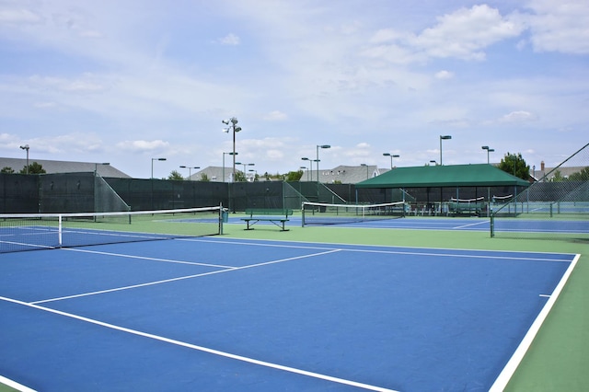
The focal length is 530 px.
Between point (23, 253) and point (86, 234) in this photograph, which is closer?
point (23, 253)

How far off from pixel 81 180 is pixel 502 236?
76.9 feet

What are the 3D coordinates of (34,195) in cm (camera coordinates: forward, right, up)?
(3291, -1629, 3)

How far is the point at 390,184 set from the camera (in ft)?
116

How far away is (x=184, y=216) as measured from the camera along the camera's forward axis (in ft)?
118

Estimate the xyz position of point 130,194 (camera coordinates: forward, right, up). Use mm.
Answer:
(33938, -10616, 89)

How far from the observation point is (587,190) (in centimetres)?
1666

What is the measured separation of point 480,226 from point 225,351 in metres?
20.6

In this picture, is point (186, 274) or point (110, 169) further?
point (110, 169)

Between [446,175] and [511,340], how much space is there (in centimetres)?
3020

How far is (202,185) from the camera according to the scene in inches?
1582

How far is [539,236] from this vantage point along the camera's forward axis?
17.8 m

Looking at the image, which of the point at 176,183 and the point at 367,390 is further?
the point at 176,183

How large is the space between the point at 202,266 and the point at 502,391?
7.85 metres

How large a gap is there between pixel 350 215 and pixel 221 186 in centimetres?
1196

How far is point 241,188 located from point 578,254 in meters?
31.5

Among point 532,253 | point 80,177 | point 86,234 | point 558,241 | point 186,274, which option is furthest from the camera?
point 80,177

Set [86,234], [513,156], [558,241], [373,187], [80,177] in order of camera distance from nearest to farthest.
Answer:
[558,241] < [86,234] < [80,177] < [373,187] < [513,156]

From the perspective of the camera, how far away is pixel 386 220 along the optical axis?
2939 centimetres

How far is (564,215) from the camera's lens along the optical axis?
32531mm

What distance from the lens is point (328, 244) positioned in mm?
15734

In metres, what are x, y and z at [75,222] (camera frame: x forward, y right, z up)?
(28.67, -11.98, -1.43)

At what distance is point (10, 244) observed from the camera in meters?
16.6
